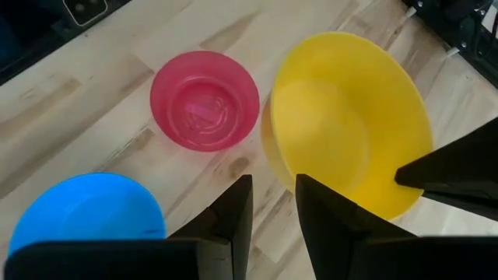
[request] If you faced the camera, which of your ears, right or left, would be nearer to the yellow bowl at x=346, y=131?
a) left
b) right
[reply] a
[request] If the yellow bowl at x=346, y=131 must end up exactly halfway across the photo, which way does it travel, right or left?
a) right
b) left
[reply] b
